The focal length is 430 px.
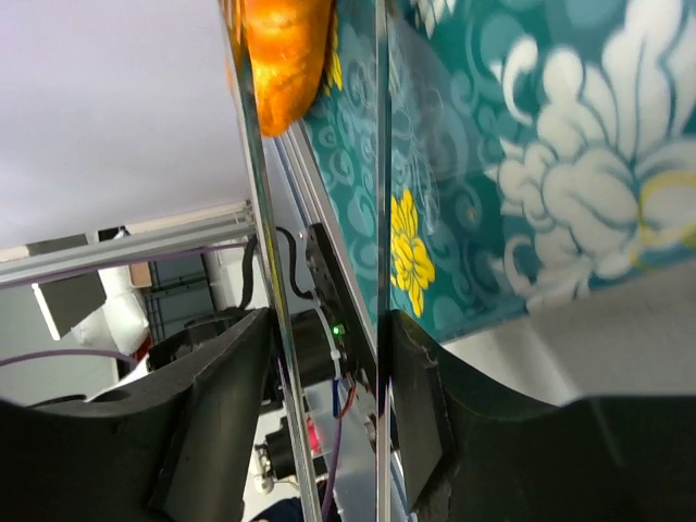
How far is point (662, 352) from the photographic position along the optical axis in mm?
95

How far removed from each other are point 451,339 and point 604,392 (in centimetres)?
6.9

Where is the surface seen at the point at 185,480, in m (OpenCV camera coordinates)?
(-0.027, 0.036, 0.071)

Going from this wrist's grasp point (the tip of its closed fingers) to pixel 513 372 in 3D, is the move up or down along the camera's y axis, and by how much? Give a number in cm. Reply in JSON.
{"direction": "down", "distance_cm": 2.1}

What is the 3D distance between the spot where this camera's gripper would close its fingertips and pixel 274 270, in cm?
2.5

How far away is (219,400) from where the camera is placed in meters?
0.088

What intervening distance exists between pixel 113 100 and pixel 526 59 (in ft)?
1.550

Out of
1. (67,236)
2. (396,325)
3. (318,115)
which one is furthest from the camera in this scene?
(67,236)

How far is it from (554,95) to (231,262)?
2351 millimetres

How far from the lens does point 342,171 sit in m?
0.260

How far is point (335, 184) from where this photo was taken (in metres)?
0.262

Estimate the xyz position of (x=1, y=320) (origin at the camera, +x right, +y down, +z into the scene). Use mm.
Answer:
(-1843, 281, 2237)

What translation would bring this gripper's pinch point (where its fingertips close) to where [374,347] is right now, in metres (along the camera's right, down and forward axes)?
(0.026, 0.044, 0.176)

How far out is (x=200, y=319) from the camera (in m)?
0.321

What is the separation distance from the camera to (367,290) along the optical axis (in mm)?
246

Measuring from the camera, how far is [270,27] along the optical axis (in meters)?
0.209

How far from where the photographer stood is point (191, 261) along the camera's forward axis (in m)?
2.309

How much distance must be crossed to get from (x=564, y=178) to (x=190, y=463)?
10.3 centimetres

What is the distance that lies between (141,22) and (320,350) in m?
0.344

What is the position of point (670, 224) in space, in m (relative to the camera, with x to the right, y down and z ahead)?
(0.065, -0.009, 0.084)

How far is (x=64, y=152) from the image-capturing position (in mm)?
485

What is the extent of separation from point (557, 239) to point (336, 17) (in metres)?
0.165

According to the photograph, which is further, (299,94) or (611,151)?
(299,94)

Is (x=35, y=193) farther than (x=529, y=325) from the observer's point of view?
Yes

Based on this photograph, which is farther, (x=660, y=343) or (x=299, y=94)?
(x=299, y=94)

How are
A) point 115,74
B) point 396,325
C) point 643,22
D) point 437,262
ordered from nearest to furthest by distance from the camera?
point 643,22, point 396,325, point 437,262, point 115,74

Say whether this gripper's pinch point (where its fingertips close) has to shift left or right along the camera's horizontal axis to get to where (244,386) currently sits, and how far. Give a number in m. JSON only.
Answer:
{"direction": "left", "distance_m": 0.020}
